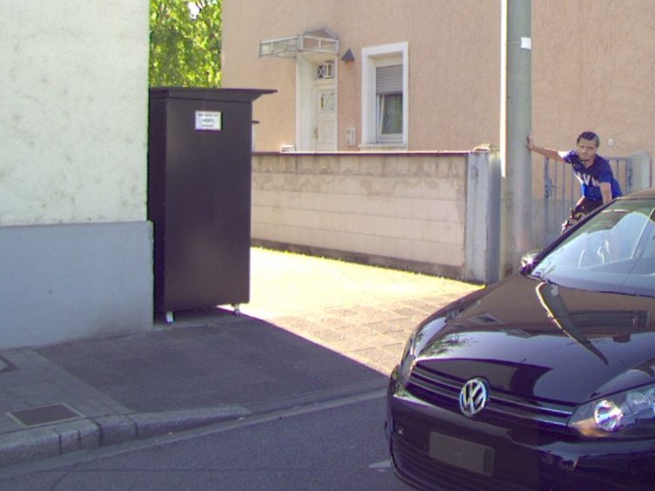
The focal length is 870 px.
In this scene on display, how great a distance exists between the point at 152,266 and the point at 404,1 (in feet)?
32.4

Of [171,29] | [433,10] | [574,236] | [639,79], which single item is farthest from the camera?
[171,29]

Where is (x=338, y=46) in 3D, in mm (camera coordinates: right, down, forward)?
(217, -3820, 17201)

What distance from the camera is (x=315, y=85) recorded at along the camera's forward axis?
18.4 metres

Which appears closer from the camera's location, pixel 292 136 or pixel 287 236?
pixel 287 236

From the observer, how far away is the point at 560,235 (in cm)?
471

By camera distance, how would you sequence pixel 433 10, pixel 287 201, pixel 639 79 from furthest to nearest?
pixel 433 10
pixel 287 201
pixel 639 79

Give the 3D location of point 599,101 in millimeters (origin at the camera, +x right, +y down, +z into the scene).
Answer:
(3992, -2025, 12553)

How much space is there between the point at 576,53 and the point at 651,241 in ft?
26.9

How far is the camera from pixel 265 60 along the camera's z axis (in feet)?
63.6

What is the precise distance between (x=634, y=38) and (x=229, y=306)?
7.22 meters

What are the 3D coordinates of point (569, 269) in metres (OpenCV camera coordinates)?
(1.27, 0.12, 4.58)

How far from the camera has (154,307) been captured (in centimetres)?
807

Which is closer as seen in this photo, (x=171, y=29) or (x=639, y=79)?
(x=639, y=79)

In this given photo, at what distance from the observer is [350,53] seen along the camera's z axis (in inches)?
663

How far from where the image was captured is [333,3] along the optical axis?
1731 centimetres

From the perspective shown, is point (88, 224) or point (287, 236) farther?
point (287, 236)

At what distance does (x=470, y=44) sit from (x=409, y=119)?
194 centimetres

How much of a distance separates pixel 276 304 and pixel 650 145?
6393mm

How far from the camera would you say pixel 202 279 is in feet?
25.3

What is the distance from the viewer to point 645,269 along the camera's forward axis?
527 cm

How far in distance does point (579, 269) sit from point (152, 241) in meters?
3.89

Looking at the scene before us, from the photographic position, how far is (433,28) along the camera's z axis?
596 inches
